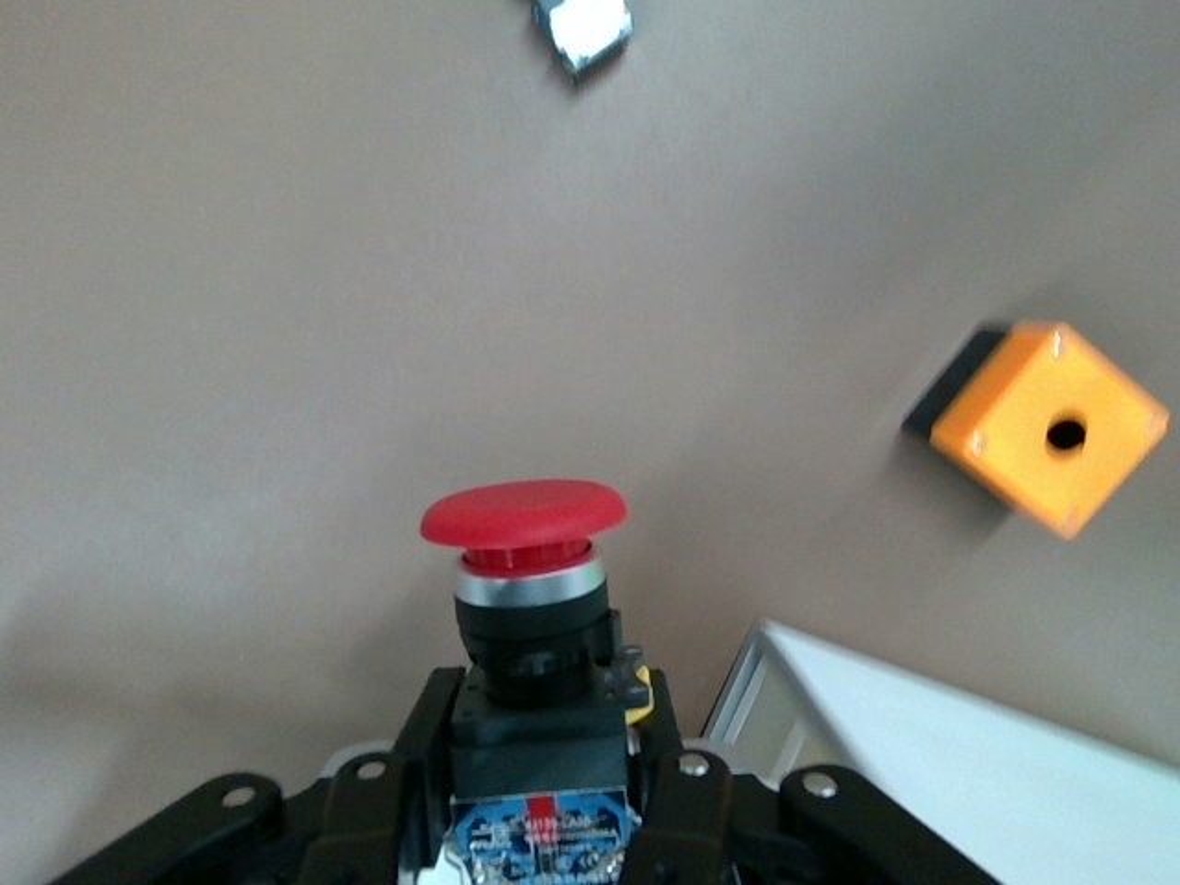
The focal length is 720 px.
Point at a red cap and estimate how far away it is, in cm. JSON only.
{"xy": [519, 530], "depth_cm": 13.3}
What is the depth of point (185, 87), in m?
0.347
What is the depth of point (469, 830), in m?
0.134
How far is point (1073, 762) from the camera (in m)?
0.401
